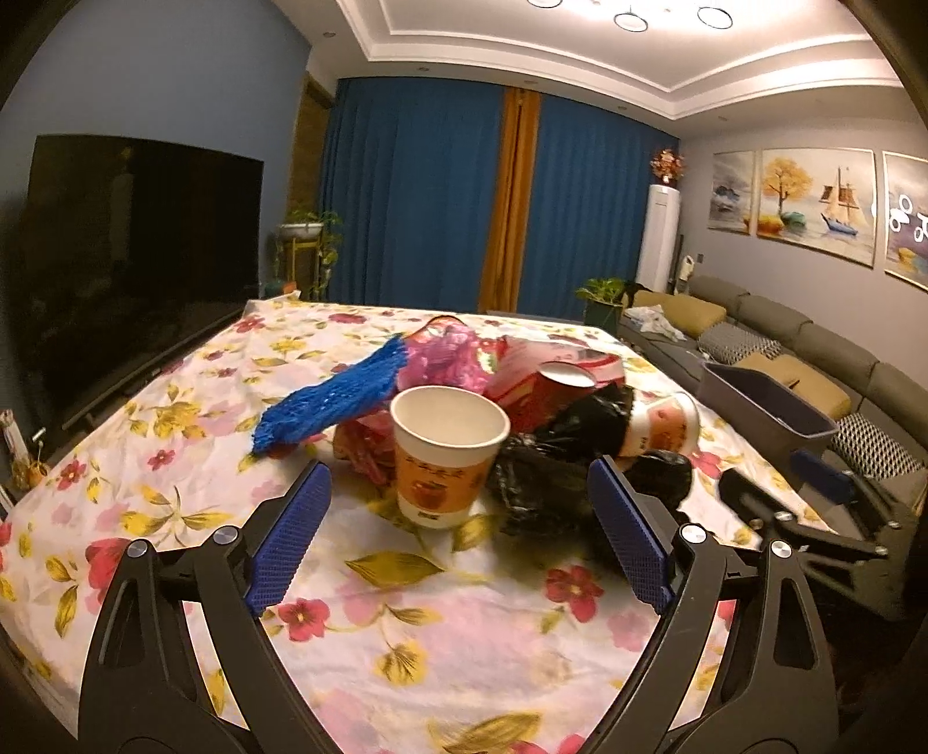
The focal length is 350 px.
### Actual length of the upright paper cup at (450, 452), please. Report lengths in centimetres. Tell me briefly.
Best guess, 9 cm.

### The upright paper cup at (450, 452) width in centimetres? Tell me briefly.
Looks like 6 cm.

### Measure the straight-line distance from the upright paper cup at (450, 452) to the tipped paper cup at (661, 428). Report lengths in centimetres. Tell me briefly.
Around 22 cm.

### Quick one: the tipped paper cup at (661, 428) or the flowered tablecloth at (406, 649), which is farther out from the camera? Answer in a sentence.
The tipped paper cup is farther.

### What is the distance between the flowered tablecloth at (406, 649) and the crumpled black bag at (557, 464), measured point to point in centimetres? Answer in a sentence.
It comes to 14 cm.

### Need depth of the crumpled black bag at (557, 464) from the camera. Report lengths in centimetres. Answer in a sentence.
I'd estimate 21 cm.

